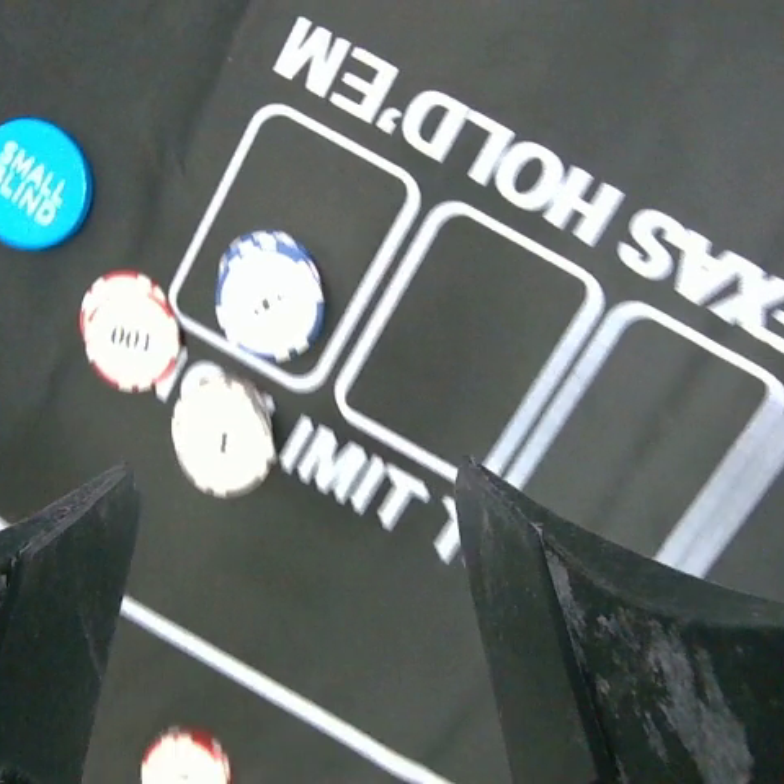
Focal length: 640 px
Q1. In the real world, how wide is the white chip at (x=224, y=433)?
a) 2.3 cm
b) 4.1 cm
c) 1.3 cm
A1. b

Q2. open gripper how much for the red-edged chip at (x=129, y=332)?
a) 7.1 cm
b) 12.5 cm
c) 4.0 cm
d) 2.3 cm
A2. c

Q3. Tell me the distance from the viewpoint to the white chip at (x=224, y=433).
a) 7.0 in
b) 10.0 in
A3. b

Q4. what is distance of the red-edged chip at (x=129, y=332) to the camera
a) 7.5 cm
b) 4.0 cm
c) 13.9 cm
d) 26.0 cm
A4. d

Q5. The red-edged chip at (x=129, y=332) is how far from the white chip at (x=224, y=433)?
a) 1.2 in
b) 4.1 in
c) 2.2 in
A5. c

